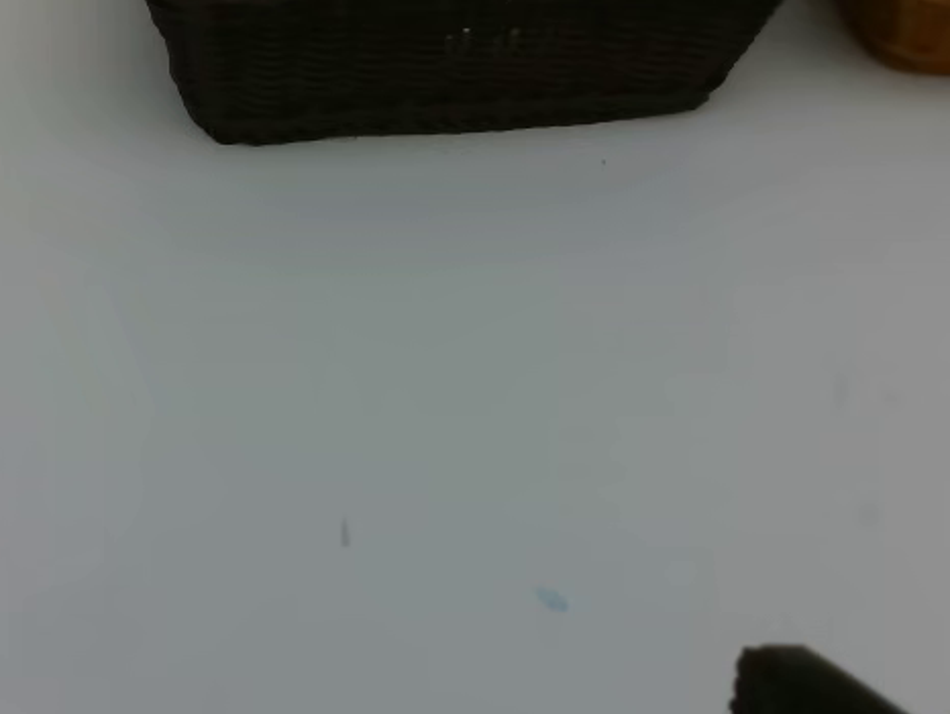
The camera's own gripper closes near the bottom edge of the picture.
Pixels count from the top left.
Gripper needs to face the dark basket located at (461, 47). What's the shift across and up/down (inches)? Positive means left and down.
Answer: (-2.4, -0.3)
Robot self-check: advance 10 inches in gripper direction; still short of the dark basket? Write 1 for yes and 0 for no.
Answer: 1
